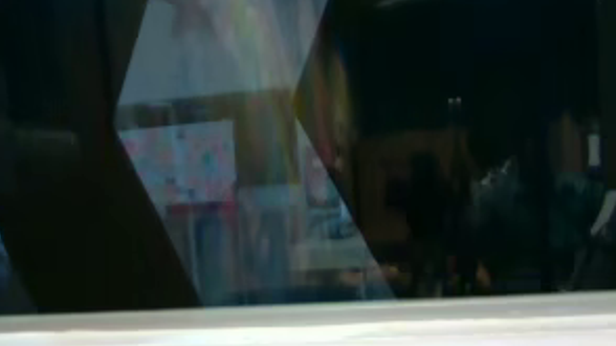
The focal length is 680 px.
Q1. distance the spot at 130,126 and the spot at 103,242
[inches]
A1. Roughly 5.2 in.

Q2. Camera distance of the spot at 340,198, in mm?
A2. Roughly 708 mm.

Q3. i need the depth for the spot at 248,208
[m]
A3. Roughly 0.724 m.

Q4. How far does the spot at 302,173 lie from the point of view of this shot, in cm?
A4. Roughly 71.4 cm.

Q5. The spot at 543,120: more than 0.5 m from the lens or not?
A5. Yes.

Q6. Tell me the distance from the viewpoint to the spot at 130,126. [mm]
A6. Roughly 741 mm.

